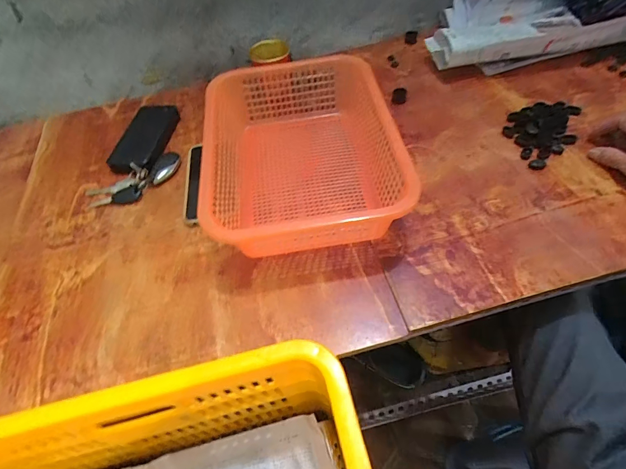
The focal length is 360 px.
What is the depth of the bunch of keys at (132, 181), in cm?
56.9
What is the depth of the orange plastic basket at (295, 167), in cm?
52.3
